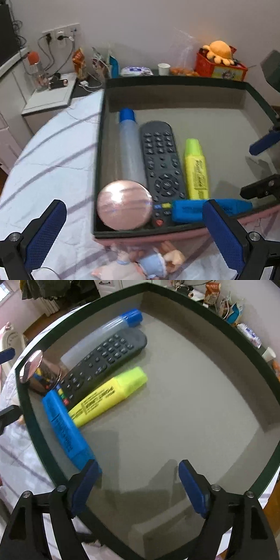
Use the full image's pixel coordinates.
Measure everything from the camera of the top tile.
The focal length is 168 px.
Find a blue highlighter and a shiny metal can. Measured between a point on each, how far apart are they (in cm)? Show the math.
Blue highlighter: pixel (194, 210), depth: about 14.3 cm
Shiny metal can: pixel (125, 205), depth: about 12.9 cm
Difference in the image plane: about 6.5 cm
Depth difference = 14.3 - 12.9 = 1.4 cm
Distance = sqrt(difference in the image plane^2 + depth difference^2) = sqrt(6.5^2 + 1.4^2) = 6.6 cm
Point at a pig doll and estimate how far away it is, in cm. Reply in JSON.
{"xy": [134, 270], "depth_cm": 11.5}
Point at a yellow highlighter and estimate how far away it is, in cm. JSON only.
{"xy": [195, 168], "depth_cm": 18.8}
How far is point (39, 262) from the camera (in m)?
0.06
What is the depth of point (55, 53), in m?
0.86
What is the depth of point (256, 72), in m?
1.06
